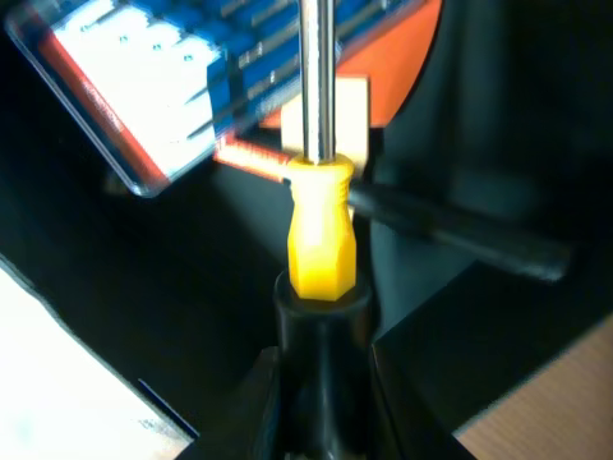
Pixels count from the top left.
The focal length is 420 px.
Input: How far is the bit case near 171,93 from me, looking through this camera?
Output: 5.9 inches
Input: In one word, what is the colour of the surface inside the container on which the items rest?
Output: Black
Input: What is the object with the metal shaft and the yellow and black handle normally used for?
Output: Turning screws
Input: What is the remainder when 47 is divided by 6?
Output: Five
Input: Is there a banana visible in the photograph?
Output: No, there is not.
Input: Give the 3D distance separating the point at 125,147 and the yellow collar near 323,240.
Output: 4.2 inches
